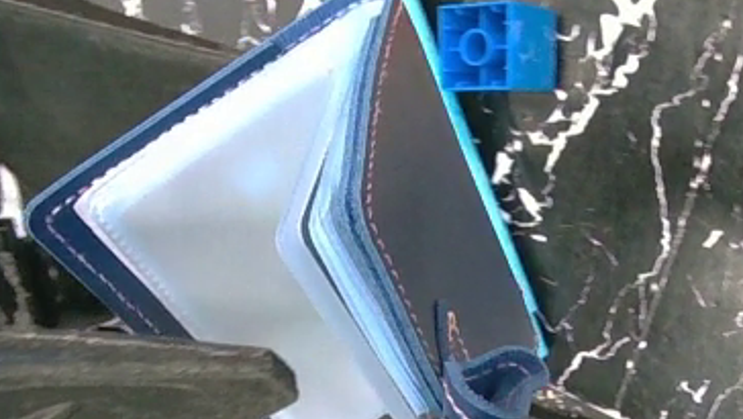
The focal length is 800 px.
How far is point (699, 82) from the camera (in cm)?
30.6
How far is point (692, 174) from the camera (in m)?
0.316
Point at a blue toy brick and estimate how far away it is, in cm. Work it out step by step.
Position in the image: (497, 43)
Endpoints: (439, 45), (556, 45)
Apparent size = 556 - 439 = 117 px
Actual size ~ 4.8 cm
Depth = focal length * actual size / apparent size = 800 * 4.8 / 117 = 32.8 cm
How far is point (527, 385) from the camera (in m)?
0.130
